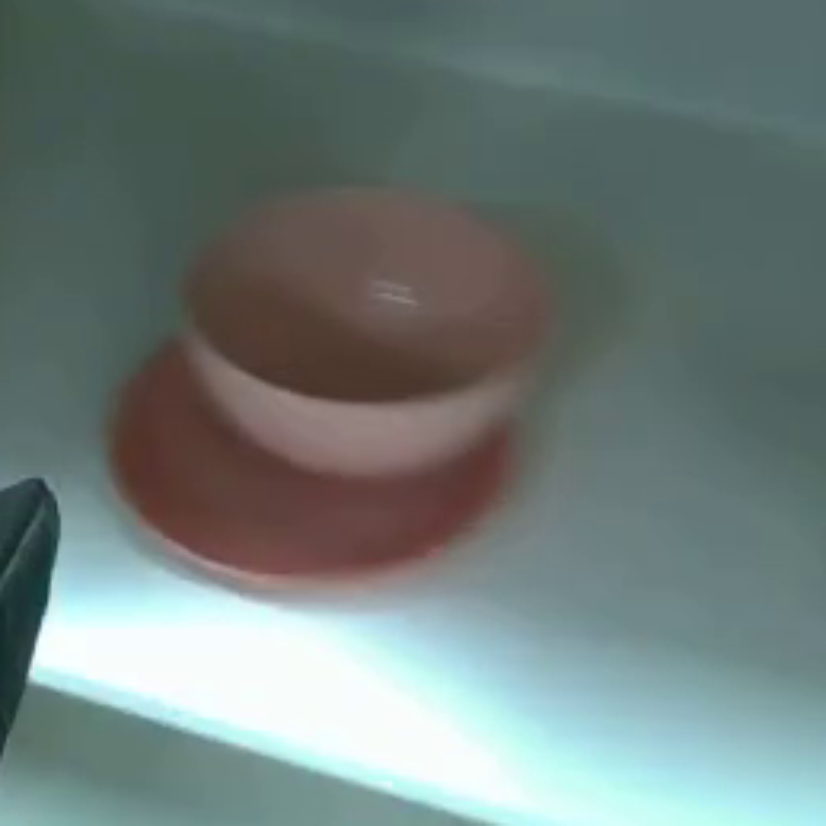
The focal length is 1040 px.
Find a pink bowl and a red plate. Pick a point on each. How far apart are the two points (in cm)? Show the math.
Pink bowl: pixel (368, 304), depth ≈ 42.9 cm
Red plate: pixel (275, 524), depth ≈ 38.3 cm
Gap in the image plane ≈ 9.8 cm
Depth gap = 42.9 - 38.3 = 4.6 cm
Distance = √(gap in the image plane² + depth gap²) = √(9.8² + 4.6²) = 10.8 cm
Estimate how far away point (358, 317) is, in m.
0.430
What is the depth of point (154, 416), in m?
0.412
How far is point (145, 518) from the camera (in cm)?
38.0
